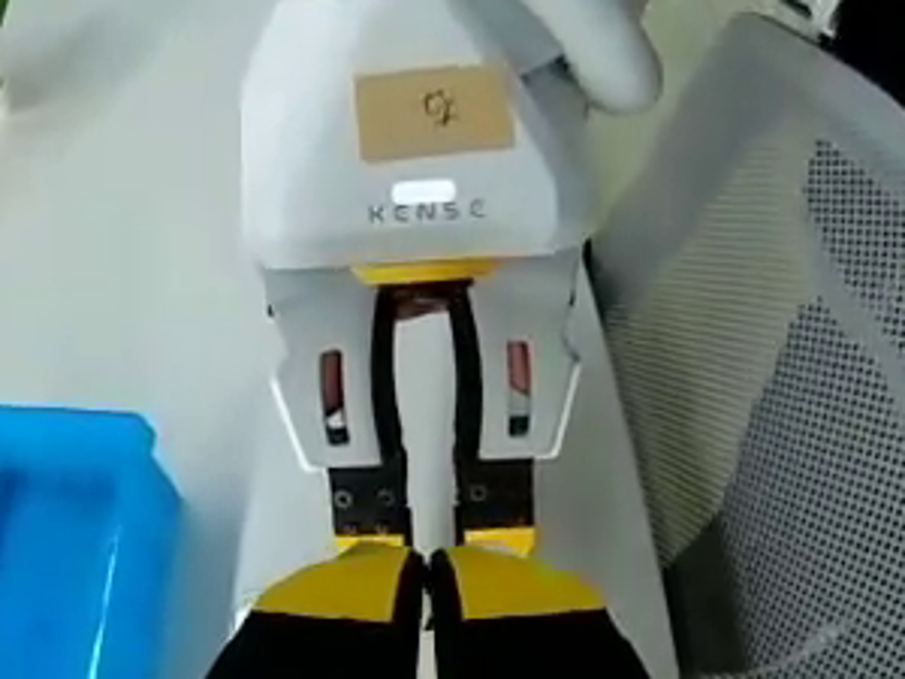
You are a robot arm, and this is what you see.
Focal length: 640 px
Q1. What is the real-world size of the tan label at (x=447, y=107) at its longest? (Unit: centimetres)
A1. It measures roughly 2.4 centimetres.

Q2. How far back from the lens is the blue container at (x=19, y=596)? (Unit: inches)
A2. That's 8.2 inches.

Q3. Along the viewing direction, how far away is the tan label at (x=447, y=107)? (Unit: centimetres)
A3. 10.0 centimetres, roughly.

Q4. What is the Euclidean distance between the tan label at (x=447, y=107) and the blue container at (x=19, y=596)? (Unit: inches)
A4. Around 10.6 inches, point to point.

